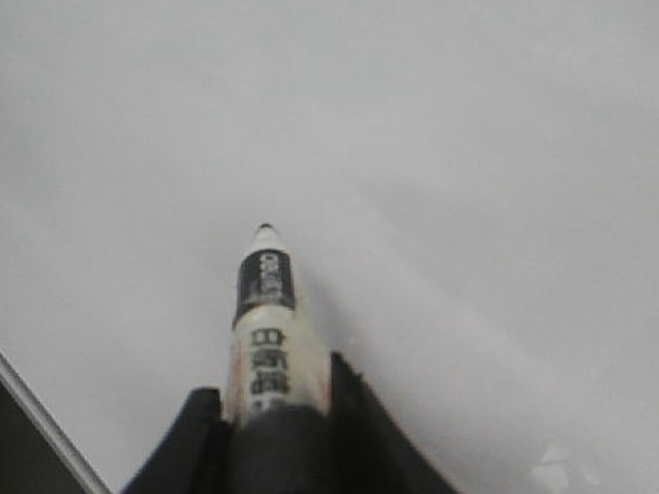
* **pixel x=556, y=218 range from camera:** 21.2 centimeters.
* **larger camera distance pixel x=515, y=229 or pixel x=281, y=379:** Pixel x=515, y=229.
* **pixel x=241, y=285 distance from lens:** 14.6 centimeters.
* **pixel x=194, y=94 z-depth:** 29.6 centimeters.
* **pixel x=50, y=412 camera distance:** 43.6 centimeters.
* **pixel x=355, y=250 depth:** 26.1 centimeters.
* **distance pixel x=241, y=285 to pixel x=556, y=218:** 10.4 centimeters.
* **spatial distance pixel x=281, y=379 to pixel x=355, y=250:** 15.4 centimeters.
